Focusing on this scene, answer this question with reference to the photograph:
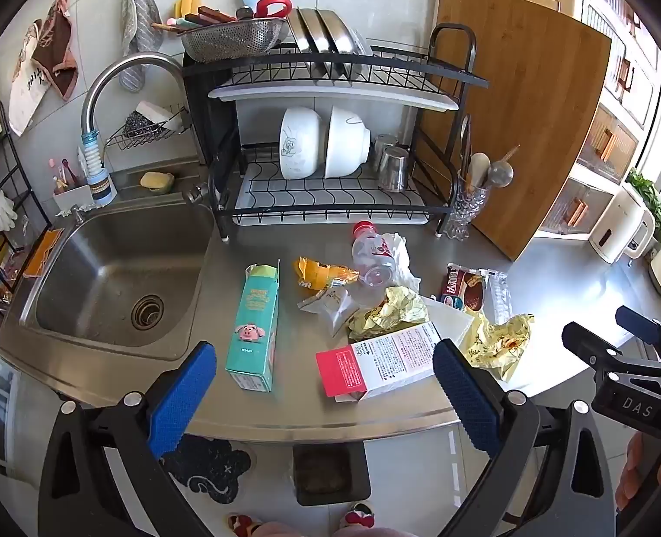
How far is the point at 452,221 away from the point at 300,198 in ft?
0.983

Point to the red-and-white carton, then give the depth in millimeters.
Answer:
(382, 361), 276 millimeters

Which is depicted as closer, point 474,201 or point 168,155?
point 474,201

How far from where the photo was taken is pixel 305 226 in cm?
48.7

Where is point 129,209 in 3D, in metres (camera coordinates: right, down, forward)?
(-0.529, -0.156, 0.543)

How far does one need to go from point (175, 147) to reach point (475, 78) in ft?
2.167

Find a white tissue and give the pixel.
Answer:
[402,260]

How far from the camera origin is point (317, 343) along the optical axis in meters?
0.347

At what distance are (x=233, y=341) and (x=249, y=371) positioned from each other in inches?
1.48

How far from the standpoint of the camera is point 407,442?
90.3cm

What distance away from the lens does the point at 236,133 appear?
505 mm

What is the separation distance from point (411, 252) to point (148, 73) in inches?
27.26

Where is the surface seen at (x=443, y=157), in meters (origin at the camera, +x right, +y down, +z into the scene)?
(0.209, -0.204, 0.430)

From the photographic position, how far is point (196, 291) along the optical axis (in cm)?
39.3

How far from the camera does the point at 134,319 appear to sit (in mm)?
581

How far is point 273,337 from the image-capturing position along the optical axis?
311mm

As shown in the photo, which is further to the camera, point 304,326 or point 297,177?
point 297,177

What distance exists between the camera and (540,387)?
0.295 m

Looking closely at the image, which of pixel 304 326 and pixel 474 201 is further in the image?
pixel 474 201

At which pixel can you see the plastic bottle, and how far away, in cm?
(372, 253), 37.2 cm
